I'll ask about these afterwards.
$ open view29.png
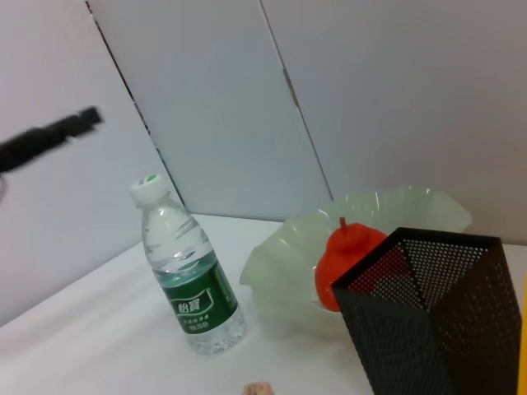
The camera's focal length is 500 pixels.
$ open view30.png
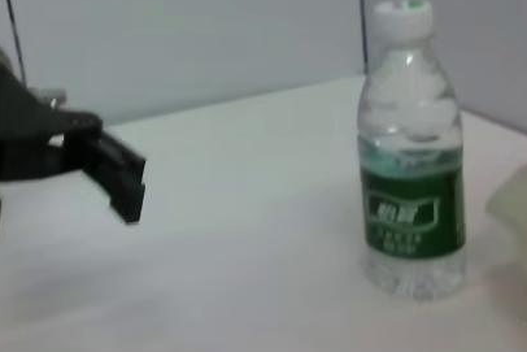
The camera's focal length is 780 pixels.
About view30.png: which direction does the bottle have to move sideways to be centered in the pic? left
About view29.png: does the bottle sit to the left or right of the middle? left
